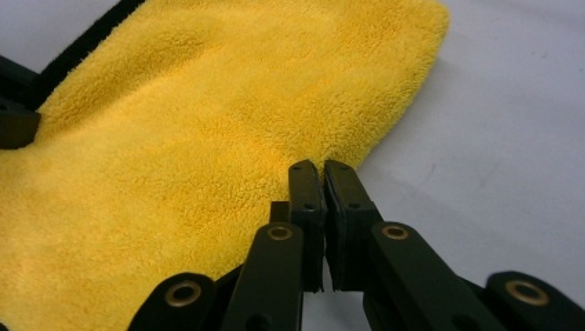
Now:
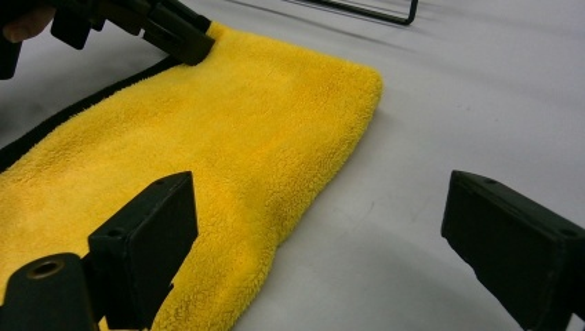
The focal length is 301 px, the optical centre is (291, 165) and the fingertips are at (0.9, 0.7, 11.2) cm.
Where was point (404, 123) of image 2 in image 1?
[466, 72]
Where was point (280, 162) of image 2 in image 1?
[335, 108]
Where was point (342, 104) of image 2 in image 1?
[401, 46]
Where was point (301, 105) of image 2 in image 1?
[349, 48]
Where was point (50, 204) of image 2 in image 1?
[58, 164]
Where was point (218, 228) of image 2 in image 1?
[270, 191]
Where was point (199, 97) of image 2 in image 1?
[224, 39]
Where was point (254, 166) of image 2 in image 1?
[301, 113]
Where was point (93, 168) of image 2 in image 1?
[105, 125]
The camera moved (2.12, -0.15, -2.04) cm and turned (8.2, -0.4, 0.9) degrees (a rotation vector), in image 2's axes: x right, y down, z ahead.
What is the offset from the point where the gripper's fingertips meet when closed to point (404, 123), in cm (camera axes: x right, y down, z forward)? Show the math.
Match in image 1: (466, 72)
Lens distortion: small
Without the rotation = (466, 72) rotated by (-8.2, 0.4, -0.9) degrees = (462, 115)
Parallax in x = 462 - 404 = 58 px
Pixels from centre = 462 - 291 = 171 px
Depth = (focal length * move right - pixels from centre * move ahead) / parallax = (301 * 2.12 - 171 * (-2.04)) / 58 = (638.12 - (-348.84)) / 58 = 986.96 / 58 = 17.0 cm
Right of the camera = (x - centre x) * depth / focal length = (404 - 291) * 17.0 / 301 = 6.4 cm
Down from the camera = (y - centre y) * depth / focal length = (123 - 165) * 17.0 / 301 = -2.4 cm
Offset = (right, down, depth) - fingertips = (6.4, -2.4, 17.0) - (0.9, 0.7, 11.2) = (5.5, -3.1, 5.8) cm
Between the fingers? no
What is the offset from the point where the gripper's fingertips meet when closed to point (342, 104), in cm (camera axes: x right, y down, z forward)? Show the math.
Match in image 1: (401, 46)
Lens distortion: small
Without the rotation = (401, 46) rotated by (-8.2, 0.4, -0.9) degrees = (397, 92)
Parallax in x = 397 - 342 = 55 px
Pixels from centre = 397 - 291 = 106 px
Depth = (focal length * move right - pixels from centre * move ahead) / parallax = (301 * 2.12 - 106 * (-2.04)) / 55 = (638.12 - (-216.24)) / 55 = 854.36 / 55 = 15.5 cm
Right of the camera = (x - centre x) * depth / focal length = (342 - 291) * 15.5 / 301 = 2.6 cm
Down from the camera = (y - centre y) * depth / focal length = (104 - 165) * 15.5 / 301 = -3.1 cm
Offset = (right, down, depth) - fingertips = (2.6, -3.1, 15.5) - (0.9, 0.7, 11.2) = (1.7, -3.8, 4.3) cm
Between the fingers? no
